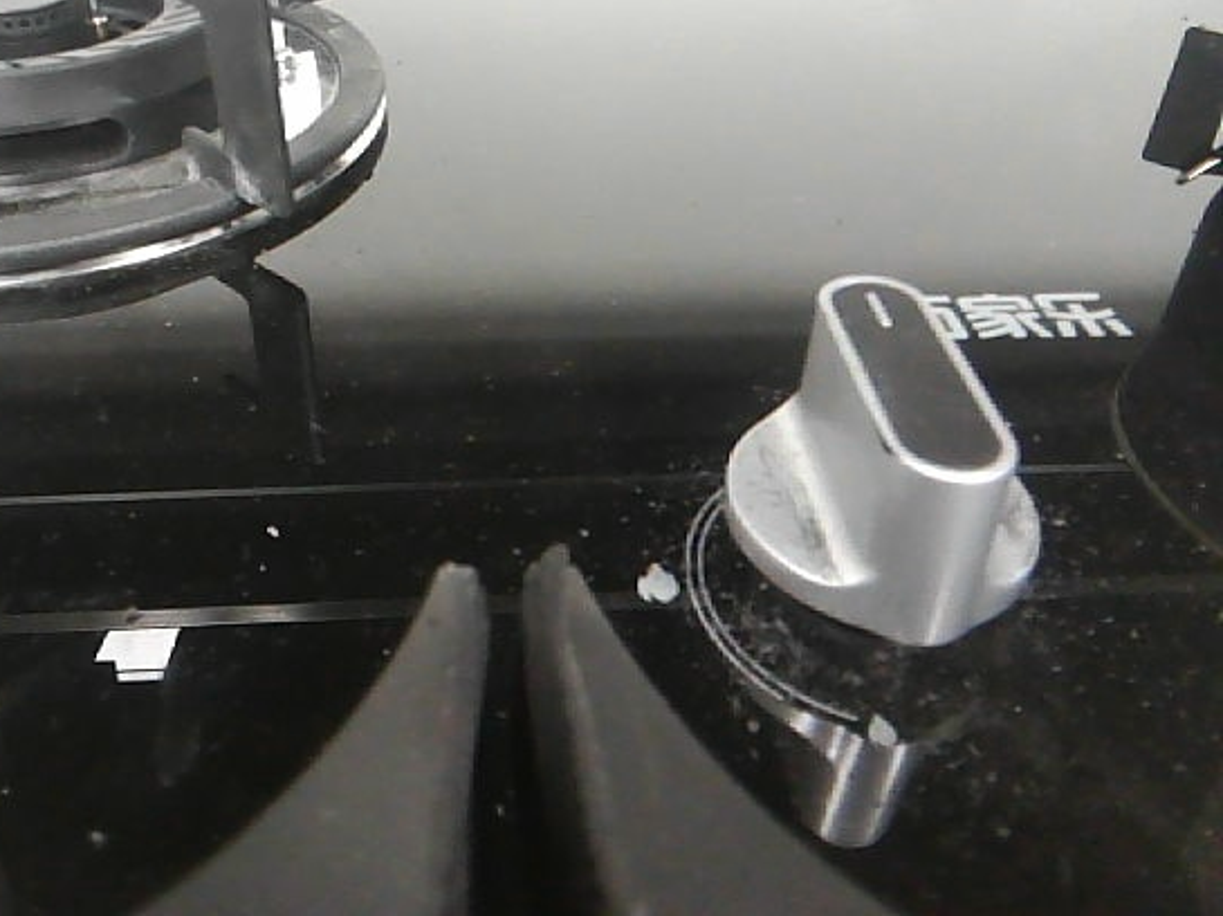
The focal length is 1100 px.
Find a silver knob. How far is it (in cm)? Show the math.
Position in the image: (880, 506)
Opposite edges: (827, 613), (964, 360)
Size in the image = √((964 − 827)² + (613 − 360)²) = 288 px
Actual size ≈ 3.8 cm
Distance = focal length × actual size / size in the image = 1100 × 3.8 / 288 = 14.5 cm
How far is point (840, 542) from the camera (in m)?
0.144
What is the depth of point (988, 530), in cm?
13.2
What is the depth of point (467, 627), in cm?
9.2
